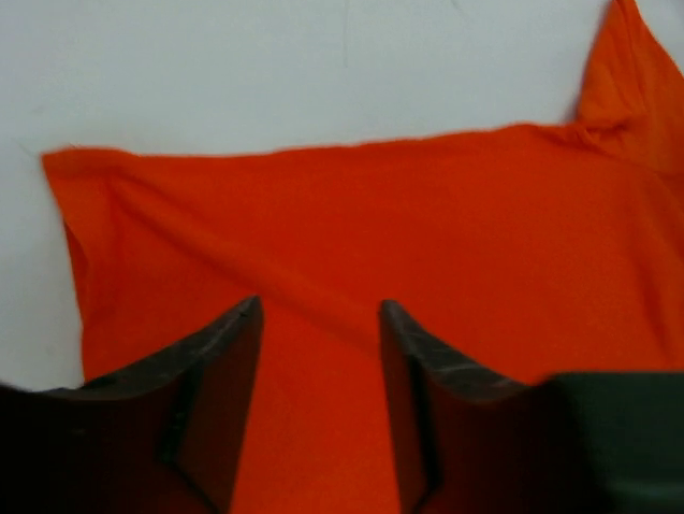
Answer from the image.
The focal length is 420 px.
From the lens, the spot at pixel <349, 444> is about 10.1 inches away.
In this photo, of the spot at pixel <68, 310> and the spot at pixel <205, 133>, the more distant one is the spot at pixel <205, 133>.
Of the spot at pixel <103, 96> and the spot at pixel <655, 317>, the more distant from the viewpoint is the spot at pixel <655, 317>.
Of the spot at pixel <137, 38> and the spot at pixel <495, 210>, the one farther from the camera is the spot at pixel <495, 210>.
